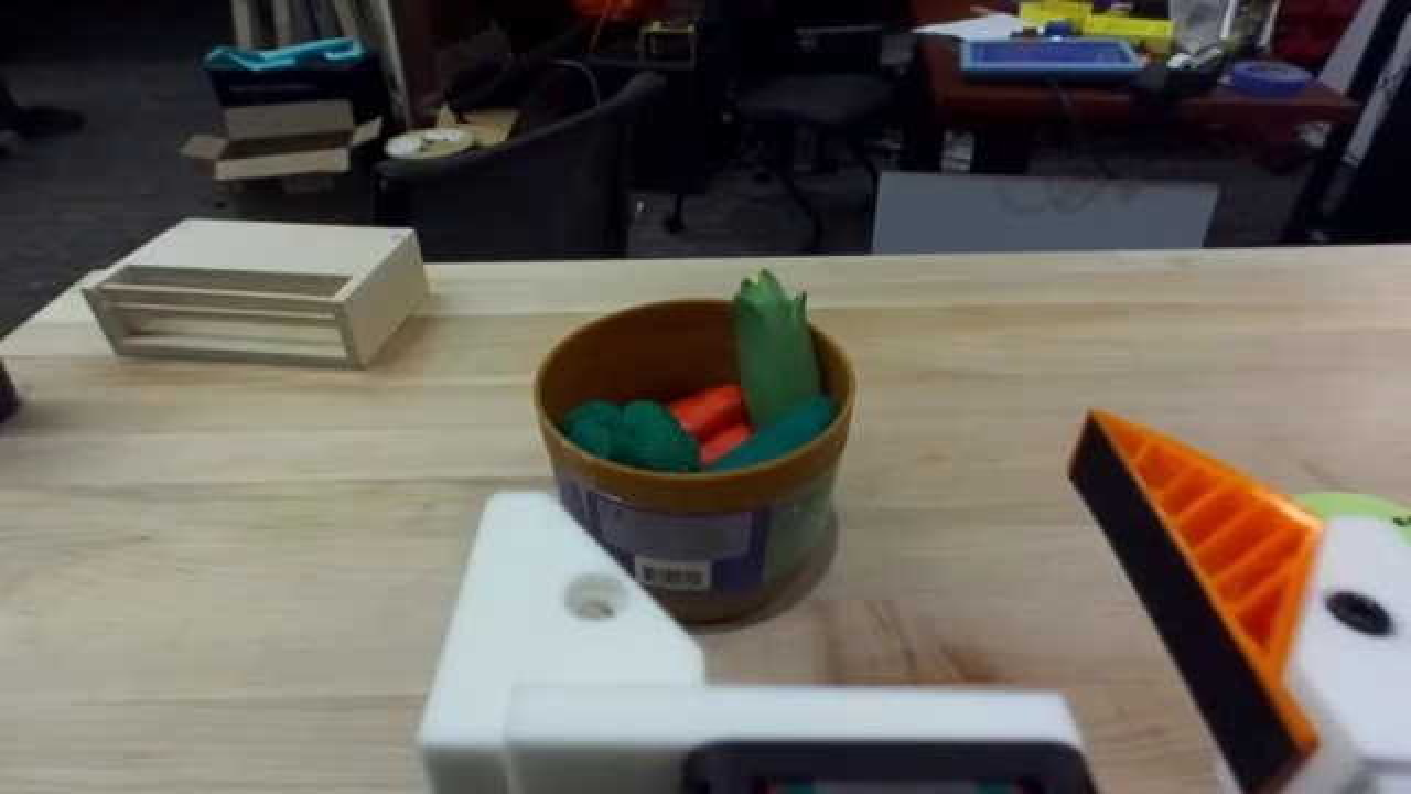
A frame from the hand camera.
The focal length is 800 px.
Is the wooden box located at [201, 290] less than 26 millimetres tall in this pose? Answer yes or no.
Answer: no
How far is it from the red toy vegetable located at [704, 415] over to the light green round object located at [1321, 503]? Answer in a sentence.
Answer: The direct distance between the red toy vegetable located at [704, 415] and the light green round object located at [1321, 503] works out to 305 millimetres.
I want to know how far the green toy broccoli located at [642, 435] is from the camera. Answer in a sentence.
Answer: The depth at the green toy broccoli located at [642, 435] is 344 millimetres.
